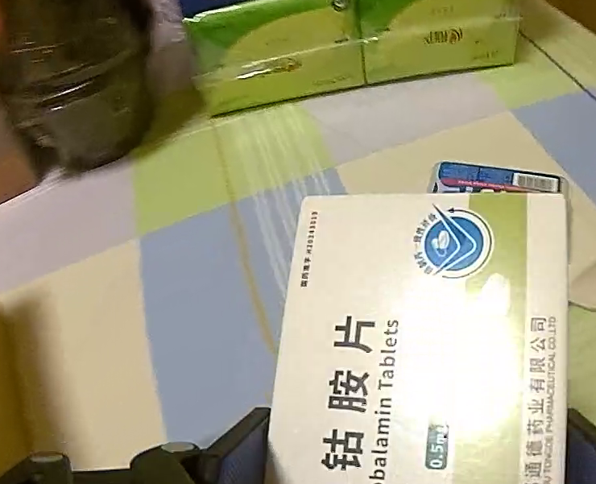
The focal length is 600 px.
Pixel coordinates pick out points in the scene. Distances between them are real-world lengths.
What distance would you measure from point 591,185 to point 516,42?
0.534ft

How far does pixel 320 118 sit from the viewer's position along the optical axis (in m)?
0.467

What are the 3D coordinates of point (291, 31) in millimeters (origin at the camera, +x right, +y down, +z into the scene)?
(-9, -158, 438)

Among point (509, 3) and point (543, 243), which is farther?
point (509, 3)

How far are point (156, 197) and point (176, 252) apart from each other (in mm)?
62

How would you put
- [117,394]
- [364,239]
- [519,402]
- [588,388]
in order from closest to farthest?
[519,402] → [364,239] → [588,388] → [117,394]

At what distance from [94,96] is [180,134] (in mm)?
88

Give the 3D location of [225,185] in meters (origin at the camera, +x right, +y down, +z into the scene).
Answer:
(-0.053, -0.040, 0.429)

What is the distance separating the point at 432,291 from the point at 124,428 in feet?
0.763

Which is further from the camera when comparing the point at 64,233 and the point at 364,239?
the point at 64,233

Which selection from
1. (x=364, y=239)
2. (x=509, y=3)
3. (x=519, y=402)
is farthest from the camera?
(x=509, y=3)

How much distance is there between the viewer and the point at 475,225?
136mm

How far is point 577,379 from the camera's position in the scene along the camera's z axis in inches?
10.93

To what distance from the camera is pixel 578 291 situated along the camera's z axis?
12.32 inches

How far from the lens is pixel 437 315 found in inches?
5.13

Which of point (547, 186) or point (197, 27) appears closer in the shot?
point (547, 186)

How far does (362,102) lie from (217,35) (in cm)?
12.8

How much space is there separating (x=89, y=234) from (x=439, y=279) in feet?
1.115

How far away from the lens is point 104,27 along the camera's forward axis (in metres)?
0.401

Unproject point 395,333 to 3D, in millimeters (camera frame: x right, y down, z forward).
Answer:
(21, 20, 132)

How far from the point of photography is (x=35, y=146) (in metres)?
0.469

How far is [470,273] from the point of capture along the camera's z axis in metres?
0.132

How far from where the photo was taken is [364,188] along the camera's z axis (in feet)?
1.320
